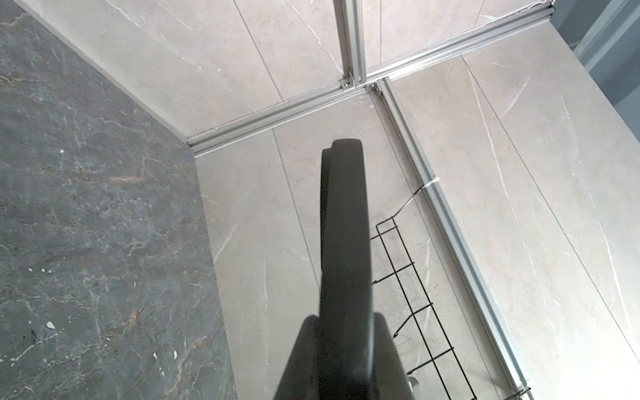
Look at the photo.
In this photo, of the spot at (526, 399) and the spot at (23, 232), the more distant one is the spot at (526, 399).
The 3D distance between the spot at (189, 235) and the spot at (57, 191) comes to 29 cm.
Measured from the camera, the spot at (120, 362) is 43 cm away.
The distance between the lens and the spot at (57, 191) is 40 cm.
From the lens, the spot at (540, 341) is about 67 cm away.
The depth of the spot at (189, 235) is 68 cm.
